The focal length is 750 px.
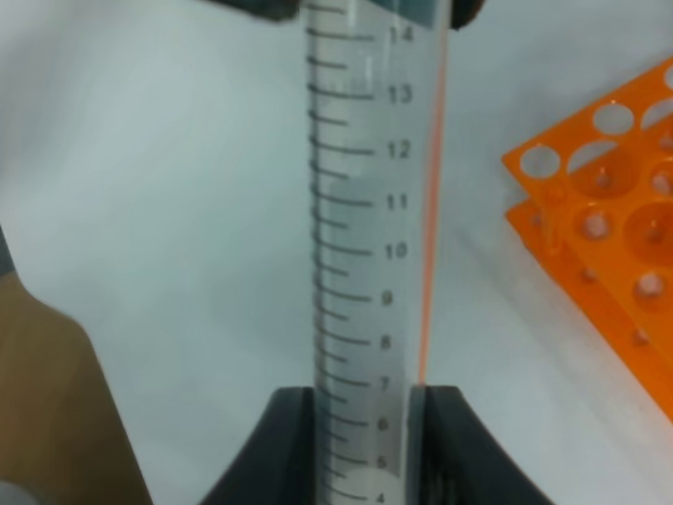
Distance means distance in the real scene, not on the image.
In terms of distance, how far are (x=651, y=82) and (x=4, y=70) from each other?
35.4 cm

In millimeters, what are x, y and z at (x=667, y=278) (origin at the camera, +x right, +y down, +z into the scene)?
(121, 10, 277)

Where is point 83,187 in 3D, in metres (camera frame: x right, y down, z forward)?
(-0.134, -0.034, 0.402)

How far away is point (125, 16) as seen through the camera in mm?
445

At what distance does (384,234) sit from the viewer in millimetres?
94

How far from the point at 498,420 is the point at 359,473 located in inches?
9.10

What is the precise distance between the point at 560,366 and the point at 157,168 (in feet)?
0.733

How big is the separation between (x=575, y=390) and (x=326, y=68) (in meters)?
0.264

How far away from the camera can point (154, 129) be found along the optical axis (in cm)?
40.7

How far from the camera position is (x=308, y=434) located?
4.15 inches

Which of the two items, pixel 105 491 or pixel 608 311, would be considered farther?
pixel 105 491

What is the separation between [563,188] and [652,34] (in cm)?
12.0

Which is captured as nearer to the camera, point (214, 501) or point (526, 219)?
point (214, 501)

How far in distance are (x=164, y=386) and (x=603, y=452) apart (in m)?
0.193

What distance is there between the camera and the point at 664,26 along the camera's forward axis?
362 mm

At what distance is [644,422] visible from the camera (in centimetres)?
31.4

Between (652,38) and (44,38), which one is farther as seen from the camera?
(44,38)

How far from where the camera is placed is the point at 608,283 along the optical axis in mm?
277

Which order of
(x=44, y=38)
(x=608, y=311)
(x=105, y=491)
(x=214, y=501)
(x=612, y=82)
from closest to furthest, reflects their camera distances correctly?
1. (x=214, y=501)
2. (x=608, y=311)
3. (x=612, y=82)
4. (x=44, y=38)
5. (x=105, y=491)

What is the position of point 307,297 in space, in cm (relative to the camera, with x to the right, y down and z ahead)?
(-1.3, 2.1, 35.2)

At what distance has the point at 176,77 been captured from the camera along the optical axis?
0.419m

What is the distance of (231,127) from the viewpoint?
0.398 meters

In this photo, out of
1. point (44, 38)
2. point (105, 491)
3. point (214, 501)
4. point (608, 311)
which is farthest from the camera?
point (105, 491)
